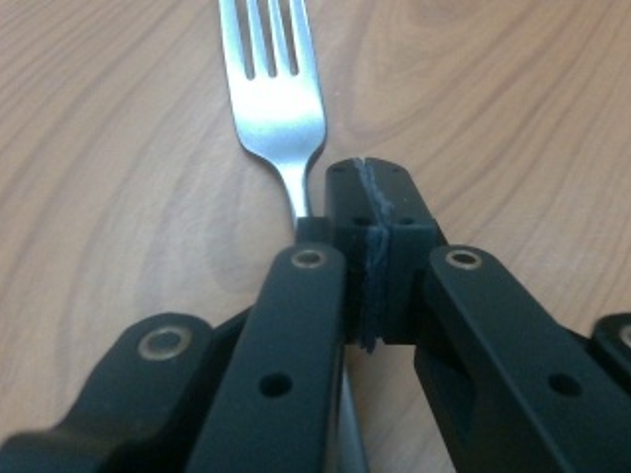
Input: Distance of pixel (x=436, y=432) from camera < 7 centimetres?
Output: no
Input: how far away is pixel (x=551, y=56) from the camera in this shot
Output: 13 centimetres
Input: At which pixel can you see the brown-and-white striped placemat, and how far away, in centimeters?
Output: not in this picture
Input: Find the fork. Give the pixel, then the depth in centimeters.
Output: (x=275, y=93), 11 centimetres
